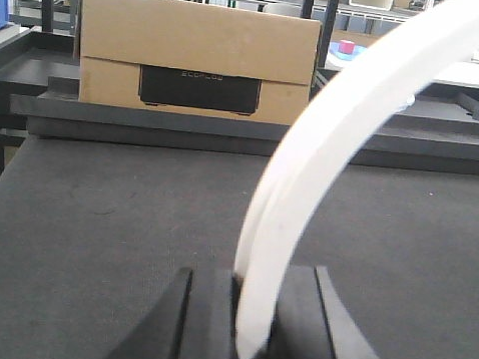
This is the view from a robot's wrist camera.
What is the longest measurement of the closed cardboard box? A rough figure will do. Approx. 446 millimeters.
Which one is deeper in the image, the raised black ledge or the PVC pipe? The raised black ledge.
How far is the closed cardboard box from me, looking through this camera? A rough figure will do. Approx. 933 millimeters.
